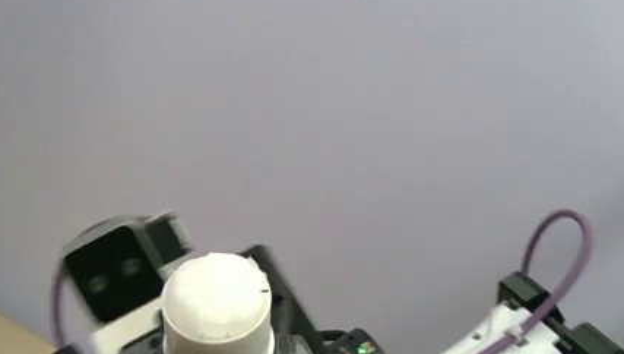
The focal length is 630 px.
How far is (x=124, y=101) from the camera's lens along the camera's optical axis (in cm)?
76.1

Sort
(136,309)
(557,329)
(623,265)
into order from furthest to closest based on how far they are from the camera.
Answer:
(623,265), (557,329), (136,309)

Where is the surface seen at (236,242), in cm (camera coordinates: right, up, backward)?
(-9.7, -8.3, -78.4)

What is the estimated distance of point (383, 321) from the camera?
0.794m

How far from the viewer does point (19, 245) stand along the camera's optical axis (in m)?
0.794

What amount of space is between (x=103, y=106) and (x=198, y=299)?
2.340ft

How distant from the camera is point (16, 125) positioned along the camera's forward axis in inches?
30.36

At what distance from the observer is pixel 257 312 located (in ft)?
0.329

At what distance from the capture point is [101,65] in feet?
2.480

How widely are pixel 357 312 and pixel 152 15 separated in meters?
0.438

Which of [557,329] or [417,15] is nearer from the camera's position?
[557,329]

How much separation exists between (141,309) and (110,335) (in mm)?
20

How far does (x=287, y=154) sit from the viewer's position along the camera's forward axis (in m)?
0.765

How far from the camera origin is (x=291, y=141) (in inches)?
30.00

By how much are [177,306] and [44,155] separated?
0.748 meters

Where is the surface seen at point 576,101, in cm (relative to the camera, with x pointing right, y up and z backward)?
(29.8, 8.3, -74.3)

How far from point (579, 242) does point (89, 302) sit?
2.100ft

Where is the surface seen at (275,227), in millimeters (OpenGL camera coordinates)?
(-47, -64, -780)

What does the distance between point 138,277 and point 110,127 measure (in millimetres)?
501

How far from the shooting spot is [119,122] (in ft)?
2.513

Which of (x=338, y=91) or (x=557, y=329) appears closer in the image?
(x=557, y=329)

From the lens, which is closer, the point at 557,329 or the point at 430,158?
the point at 557,329

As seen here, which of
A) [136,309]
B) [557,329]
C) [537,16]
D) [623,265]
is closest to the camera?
[136,309]
